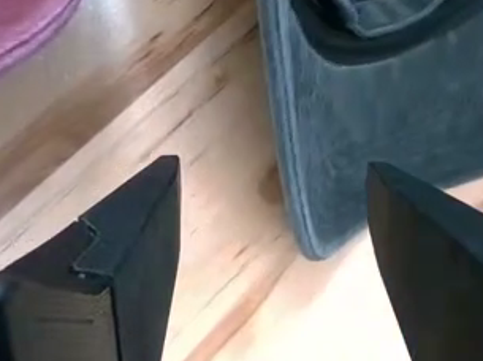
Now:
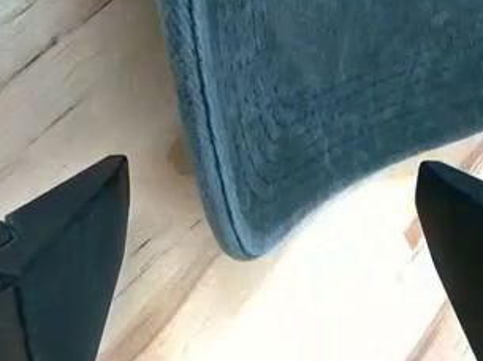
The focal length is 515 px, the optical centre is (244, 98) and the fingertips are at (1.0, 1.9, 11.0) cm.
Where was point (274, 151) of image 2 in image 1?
[332, 185]
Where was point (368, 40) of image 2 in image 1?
[398, 106]
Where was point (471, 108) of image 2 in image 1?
out of view
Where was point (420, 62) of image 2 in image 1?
[440, 121]
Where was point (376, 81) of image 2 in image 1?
[406, 136]
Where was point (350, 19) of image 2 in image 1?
[384, 93]
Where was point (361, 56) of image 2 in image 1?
[394, 118]
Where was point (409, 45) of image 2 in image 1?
[430, 109]
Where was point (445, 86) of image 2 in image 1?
[461, 138]
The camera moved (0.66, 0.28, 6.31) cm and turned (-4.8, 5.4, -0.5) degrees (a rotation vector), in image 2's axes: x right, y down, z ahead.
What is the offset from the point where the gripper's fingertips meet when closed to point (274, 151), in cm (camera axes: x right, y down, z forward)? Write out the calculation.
Match in image 1: (332, 185)
Lens distortion: small
Corrected for the turn = (332, 185) rotated by (4.8, -5.4, 0.5) degrees = (281, 141)
Shift in y = 141 − 151 = -10 px
Pixels from centre = 141 − 98 = 43 px
Depth = (focal length × move down − pixels from centre × move ahead) ÷ shift = (515 × 0.28 − 43 × 6.31) ÷ (-10) = (144.2 − 271.33) ÷ (-10) = -127.13 ÷ (-10) = 12.7 cm
Right of the camera = (x − centre x) × depth ÷ focal length = (274 − 244) × 12.7 ÷ 515 = 0.7 cm
Down from the camera = (y − centre y) × depth ÷ focal length = (151 − 98) × 12.7 ÷ 515 = 1.3 cm
From the fingertips = (right, down, depth) − fingertips = (0.7, 1.3, 12.7) − (1.0, 1.9, 11.0) = (-0.3, -0.6, 1.7) cm
Would the fingertips close on that exact spot? no
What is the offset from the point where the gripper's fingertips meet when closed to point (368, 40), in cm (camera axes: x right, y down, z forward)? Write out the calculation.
Match in image 1: (398, 106)
Lens distortion: small
Corrected for the turn = (398, 106) rotated by (4.8, -5.4, 0.5) degrees = (347, 64)
Shift in y = 64 − 40 = 24 px
Pixels from centre = 64 − 98 = -34 px
Depth = (focal length × move down − pixels from centre × move ahead) ÷ shift = (515 × 0.28 − (-34) × 6.31) ÷ 24 = (144.2 − (-214.54)) ÷ 24 = 358.74 ÷ 24 = 14.9 cm
Right of the camera = (x − centre x) × depth ÷ focal length = (368 − 244) × 14.9 ÷ 515 = 3.6 cm
Down from the camera = (y − centre y) × depth ÷ focal length = (40 − 98) × 14.9 ÷ 515 = -1.7 cm
From the fingertips = (right, down, depth) − fingertips = (3.6, -1.7, 14.9) − (1.0, 1.9, 11.0) = (2.6, -3.6, 3.9) cm
Would the fingertips close on that exact spot? no
